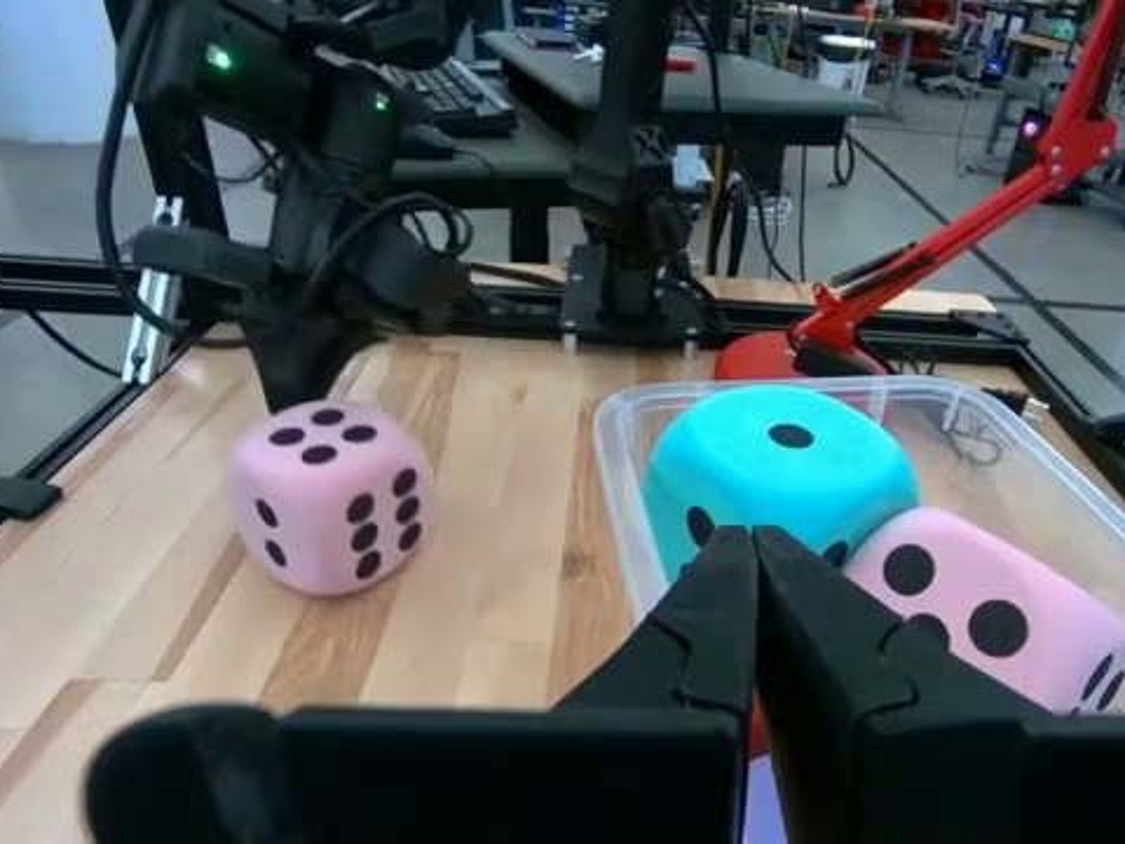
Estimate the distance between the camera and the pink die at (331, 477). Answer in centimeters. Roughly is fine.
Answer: The pink die at (331, 477) sits about 37 cm away.
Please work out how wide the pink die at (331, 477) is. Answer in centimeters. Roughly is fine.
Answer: 10 cm or so.
